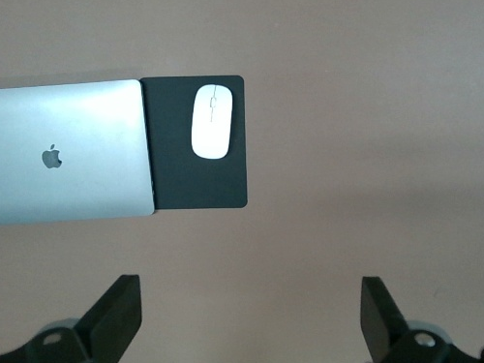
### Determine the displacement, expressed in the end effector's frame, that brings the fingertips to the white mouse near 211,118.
8.6 centimeters left, 8.0 centimeters up, 41.8 centimeters forward

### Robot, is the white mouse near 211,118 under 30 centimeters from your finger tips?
no

